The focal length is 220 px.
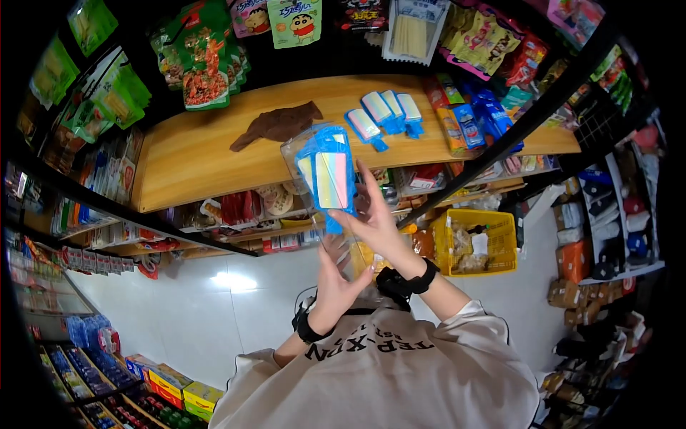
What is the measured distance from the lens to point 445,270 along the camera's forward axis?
113.4 cm

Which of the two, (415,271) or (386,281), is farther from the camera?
(386,281)

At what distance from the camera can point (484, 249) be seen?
1342 millimetres

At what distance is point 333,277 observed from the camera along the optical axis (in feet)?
1.036

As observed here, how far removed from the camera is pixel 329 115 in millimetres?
470

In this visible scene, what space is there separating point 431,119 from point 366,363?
1.741 feet

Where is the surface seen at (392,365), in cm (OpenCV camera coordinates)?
(6.4, 18.5, 20.9)

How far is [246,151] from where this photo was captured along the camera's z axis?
439 millimetres

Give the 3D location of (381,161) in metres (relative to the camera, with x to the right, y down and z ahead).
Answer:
(0.091, -0.104, 0.451)

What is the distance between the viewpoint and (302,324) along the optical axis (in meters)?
0.319

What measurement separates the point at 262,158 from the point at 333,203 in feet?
0.761

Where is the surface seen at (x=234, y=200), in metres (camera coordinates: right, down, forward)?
(-0.272, -0.028, 0.527)

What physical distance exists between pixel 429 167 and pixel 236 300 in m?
1.270

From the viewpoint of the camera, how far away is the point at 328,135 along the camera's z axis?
330 millimetres

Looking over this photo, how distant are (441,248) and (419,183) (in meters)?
0.791

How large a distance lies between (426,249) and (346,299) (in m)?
1.120

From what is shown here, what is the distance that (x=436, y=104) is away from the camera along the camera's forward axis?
47.4 cm

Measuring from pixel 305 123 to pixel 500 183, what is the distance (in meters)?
1.025

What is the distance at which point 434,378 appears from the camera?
175mm
